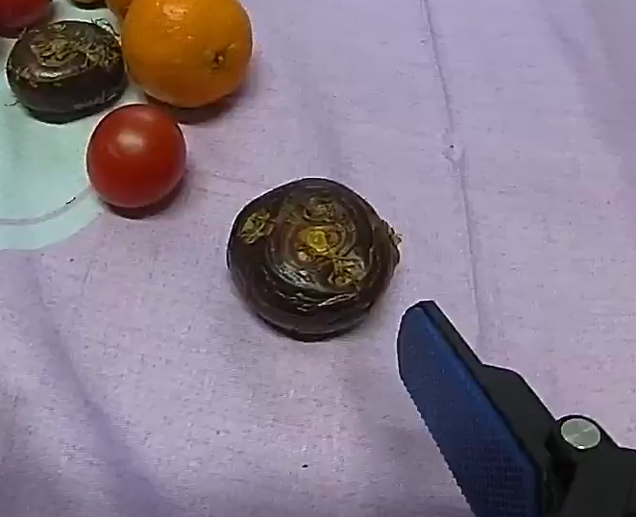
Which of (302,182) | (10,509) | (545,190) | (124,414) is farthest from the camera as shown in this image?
(545,190)

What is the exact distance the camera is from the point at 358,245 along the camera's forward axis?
155 millimetres

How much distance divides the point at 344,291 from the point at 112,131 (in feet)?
0.261

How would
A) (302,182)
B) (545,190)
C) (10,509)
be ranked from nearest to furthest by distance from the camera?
(10,509) < (302,182) < (545,190)

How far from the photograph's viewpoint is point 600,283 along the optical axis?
0.192 meters

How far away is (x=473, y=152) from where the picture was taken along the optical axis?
213 mm

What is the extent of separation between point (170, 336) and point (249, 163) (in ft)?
0.217

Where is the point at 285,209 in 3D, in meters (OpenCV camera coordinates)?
(-0.009, -0.013, 0.158)

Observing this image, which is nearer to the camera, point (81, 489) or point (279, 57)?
point (81, 489)

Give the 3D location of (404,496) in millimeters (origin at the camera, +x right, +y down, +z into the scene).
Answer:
(25, 62, 146)

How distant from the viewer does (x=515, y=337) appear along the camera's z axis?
0.176 metres

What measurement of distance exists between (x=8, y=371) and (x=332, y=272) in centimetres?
8.8

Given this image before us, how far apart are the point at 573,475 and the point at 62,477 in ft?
0.373

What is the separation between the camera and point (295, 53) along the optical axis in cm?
22.5

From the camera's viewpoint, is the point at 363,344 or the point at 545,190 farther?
the point at 545,190

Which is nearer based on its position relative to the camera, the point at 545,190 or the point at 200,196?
the point at 200,196

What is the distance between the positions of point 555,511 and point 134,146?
140 millimetres

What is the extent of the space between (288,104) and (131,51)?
61 mm

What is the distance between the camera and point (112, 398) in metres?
0.144

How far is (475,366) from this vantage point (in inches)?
3.83

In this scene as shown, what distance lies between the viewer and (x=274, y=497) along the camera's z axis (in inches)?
5.50

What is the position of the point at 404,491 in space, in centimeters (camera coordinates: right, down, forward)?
(2.5, 6.1, 14.6)

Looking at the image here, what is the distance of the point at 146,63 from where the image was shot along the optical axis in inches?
6.92
